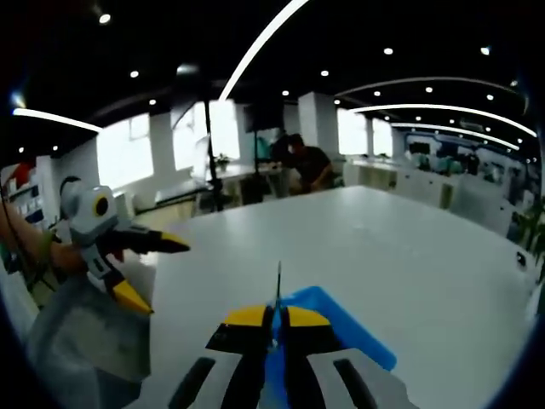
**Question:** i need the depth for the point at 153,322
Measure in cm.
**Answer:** 23.3 cm

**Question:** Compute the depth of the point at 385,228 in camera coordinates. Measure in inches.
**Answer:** 20.4 in

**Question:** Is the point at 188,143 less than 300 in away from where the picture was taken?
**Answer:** Yes

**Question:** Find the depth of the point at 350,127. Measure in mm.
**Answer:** 4461 mm

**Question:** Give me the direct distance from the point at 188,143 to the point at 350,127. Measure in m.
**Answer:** 4.361 m

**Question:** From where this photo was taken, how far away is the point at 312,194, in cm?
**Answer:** 96.0 cm

